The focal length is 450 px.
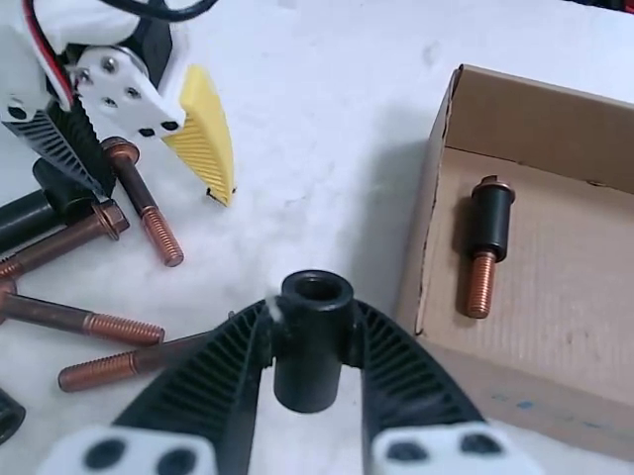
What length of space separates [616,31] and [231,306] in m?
0.35

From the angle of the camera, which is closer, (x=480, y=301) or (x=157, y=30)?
(x=157, y=30)

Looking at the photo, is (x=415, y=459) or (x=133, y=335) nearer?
(x=415, y=459)

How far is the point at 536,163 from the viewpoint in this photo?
0.803ft

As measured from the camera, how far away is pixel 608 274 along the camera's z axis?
217 millimetres

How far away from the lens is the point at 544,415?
0.527ft

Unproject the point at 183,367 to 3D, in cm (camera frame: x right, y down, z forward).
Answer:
(-3.1, 2.8, 9.7)

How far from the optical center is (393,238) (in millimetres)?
219

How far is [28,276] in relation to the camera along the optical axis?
0.634 feet

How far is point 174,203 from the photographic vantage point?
22.0 cm

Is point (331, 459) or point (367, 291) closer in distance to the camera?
point (331, 459)

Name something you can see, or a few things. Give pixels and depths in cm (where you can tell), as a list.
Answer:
- cardboard box [428,228]: 16.7 cm
- black sleeve [309,297]

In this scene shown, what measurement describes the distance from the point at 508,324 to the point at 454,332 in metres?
0.03

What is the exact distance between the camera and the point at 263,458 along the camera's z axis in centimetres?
16.3

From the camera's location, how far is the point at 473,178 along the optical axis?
240mm

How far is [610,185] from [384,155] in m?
0.12

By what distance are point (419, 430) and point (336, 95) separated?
227mm

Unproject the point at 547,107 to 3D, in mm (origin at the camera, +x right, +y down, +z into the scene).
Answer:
(107, -63, 217)
